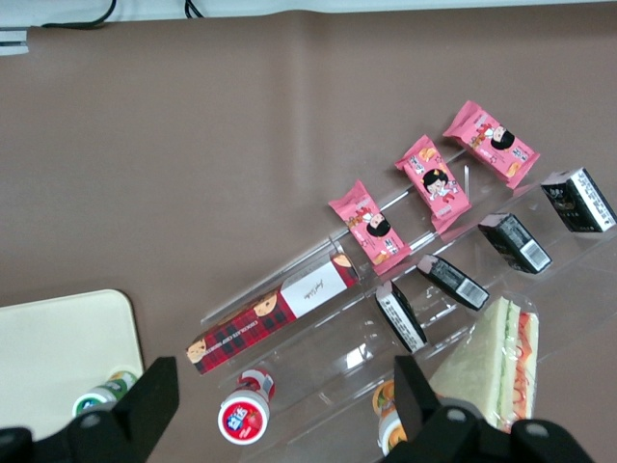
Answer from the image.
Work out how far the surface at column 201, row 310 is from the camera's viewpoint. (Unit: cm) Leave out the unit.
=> 57.9
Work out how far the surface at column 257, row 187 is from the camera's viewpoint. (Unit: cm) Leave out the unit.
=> 56.9
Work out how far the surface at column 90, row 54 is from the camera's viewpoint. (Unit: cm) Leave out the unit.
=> 57.3
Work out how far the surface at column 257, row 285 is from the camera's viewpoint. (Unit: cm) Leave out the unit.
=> 57.2
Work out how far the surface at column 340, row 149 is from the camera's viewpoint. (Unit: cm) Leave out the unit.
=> 56.3
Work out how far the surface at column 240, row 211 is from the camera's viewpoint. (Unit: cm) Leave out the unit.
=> 57.2
